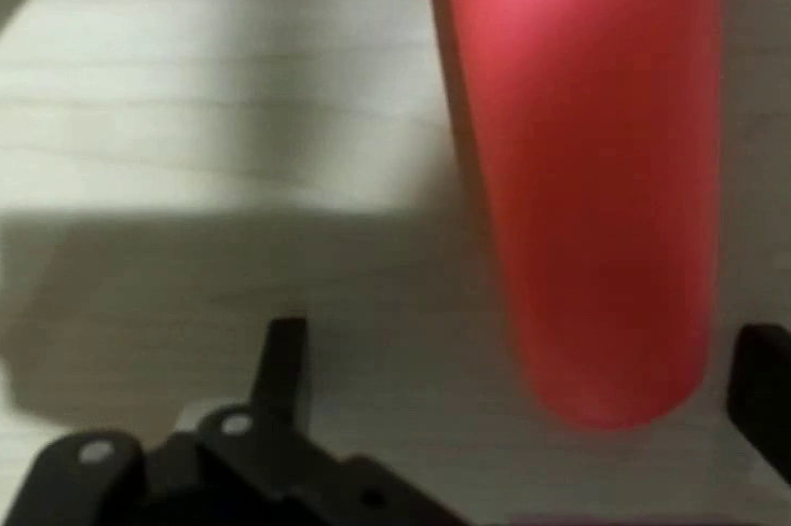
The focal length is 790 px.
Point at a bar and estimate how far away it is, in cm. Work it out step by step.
Position in the image: (600, 150)
Edge pixels: (458, 156), (719, 153)
Span in pixels = √((719 − 458)² + (156 − 153)²) = 261 px
True span ≈ 4.5 cm
Distance from the camera = focal length × true span ÷ span in pixels = 790 × 4.5 ÷ 261 = 13.6 cm
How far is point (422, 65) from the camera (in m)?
0.144
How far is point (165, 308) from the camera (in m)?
0.160
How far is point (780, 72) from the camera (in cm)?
14.3
